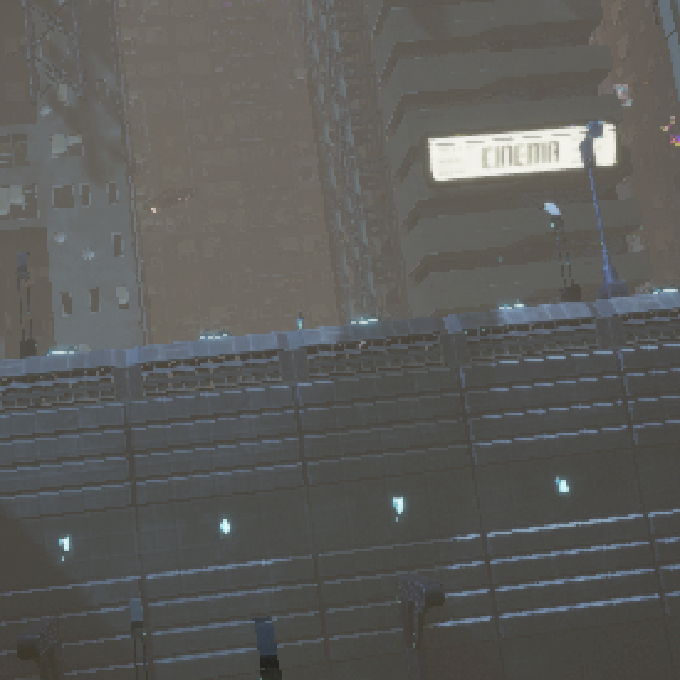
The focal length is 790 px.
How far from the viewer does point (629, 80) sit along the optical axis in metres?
64.7

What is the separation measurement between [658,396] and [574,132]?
19.1 m

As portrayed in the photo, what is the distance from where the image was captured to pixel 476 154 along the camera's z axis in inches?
1718

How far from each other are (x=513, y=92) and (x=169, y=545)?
33.1 m

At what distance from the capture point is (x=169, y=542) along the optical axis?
86.7ft

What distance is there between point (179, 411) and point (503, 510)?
12042 mm

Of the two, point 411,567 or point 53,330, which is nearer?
point 411,567

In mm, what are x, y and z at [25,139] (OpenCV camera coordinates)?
(-17848, -11185, 43636)

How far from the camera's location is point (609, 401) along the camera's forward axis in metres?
30.3

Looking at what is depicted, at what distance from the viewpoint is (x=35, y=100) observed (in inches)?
1613

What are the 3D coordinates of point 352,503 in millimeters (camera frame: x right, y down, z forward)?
(312, 5837, 27811)

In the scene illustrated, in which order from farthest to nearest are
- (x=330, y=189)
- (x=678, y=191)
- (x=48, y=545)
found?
(x=678, y=191) > (x=330, y=189) > (x=48, y=545)

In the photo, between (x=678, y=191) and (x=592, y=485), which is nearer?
(x=592, y=485)

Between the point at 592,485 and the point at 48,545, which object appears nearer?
the point at 48,545

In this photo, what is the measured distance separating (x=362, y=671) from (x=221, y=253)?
4641 centimetres

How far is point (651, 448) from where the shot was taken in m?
30.2

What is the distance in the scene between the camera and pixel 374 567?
27270 millimetres

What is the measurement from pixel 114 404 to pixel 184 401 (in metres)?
2.43

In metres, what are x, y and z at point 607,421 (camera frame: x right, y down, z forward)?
(9.47, 3.08, 29.86)

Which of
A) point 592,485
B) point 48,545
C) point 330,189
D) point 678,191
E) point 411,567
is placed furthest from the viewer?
point 678,191

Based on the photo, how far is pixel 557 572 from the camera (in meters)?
28.4

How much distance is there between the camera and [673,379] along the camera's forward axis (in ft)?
101

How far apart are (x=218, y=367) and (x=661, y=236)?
46.0 metres
